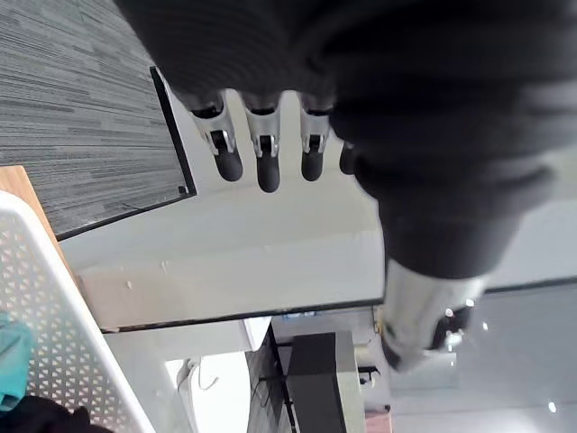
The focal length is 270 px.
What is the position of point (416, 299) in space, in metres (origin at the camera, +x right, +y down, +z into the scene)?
(0.035, 0.022, 0.079)

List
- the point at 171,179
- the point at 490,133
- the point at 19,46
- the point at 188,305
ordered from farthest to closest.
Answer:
the point at 171,179 → the point at 19,46 → the point at 188,305 → the point at 490,133

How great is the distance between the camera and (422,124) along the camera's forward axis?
5.2cm

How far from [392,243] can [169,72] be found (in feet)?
0.227

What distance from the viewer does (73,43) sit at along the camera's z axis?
2.912 feet

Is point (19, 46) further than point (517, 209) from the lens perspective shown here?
Yes

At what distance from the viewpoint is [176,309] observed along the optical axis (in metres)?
0.449

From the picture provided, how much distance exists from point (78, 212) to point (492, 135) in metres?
1.093

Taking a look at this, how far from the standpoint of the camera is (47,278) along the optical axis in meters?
0.224

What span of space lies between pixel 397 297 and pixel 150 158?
4.426ft

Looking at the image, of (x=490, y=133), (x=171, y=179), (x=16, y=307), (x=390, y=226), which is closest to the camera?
(x=490, y=133)

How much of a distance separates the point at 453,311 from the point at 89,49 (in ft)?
4.336

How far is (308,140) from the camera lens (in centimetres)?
15.3

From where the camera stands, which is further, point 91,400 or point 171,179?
point 171,179

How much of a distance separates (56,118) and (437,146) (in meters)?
1.116

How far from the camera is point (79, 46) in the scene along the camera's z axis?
2.993 feet

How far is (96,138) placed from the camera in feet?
3.116

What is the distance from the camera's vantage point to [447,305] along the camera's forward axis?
0.248 ft

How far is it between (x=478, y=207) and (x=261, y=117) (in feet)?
0.326

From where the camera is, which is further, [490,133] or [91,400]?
[91,400]

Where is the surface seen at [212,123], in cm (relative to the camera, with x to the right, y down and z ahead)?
(-3.4, -4.1, 11.1)

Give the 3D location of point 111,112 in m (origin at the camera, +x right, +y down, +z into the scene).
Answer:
(-0.691, -0.421, 1.022)

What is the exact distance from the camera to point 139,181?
1.131 meters
